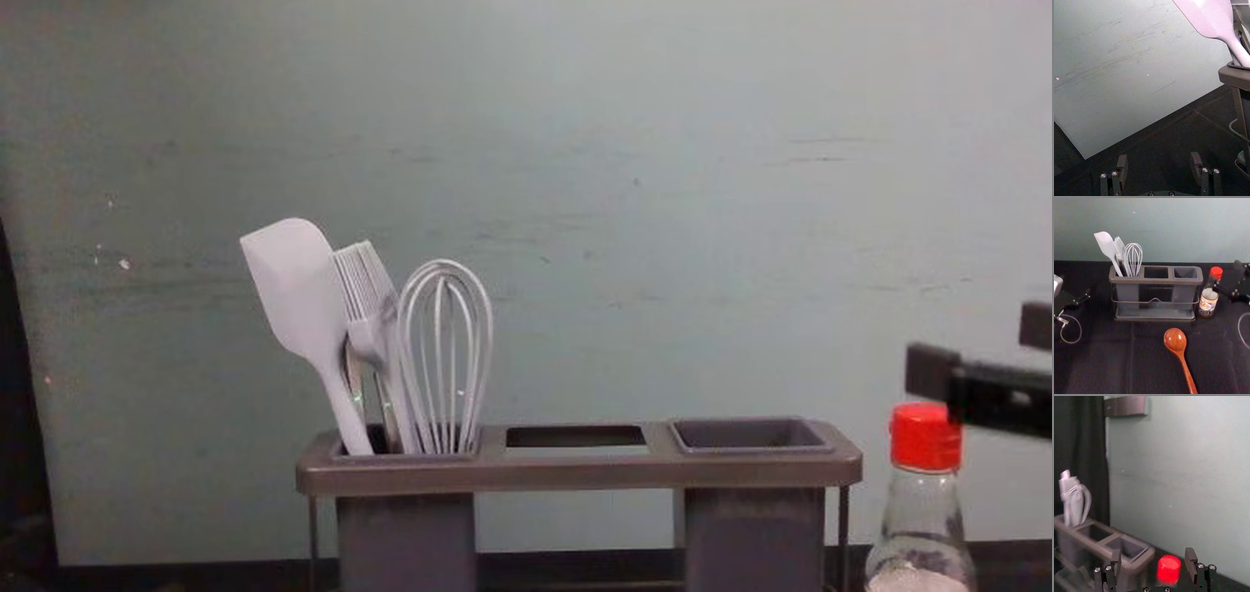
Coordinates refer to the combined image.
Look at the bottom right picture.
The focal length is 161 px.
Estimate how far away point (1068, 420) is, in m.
0.805
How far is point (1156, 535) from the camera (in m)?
0.908
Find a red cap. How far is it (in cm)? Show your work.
Location: (1168, 570)
Endpoints: (1158, 567), (1179, 571)
Size in the image = sqrt((1179 - 1158)**2 + (571 - 567)**2) = 21 px
Physical size ~ 2.9 cm
Distance = focal length * physical size / size in the image = 161 * 2.9 / 21 = 22.2 cm
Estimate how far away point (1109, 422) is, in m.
0.919
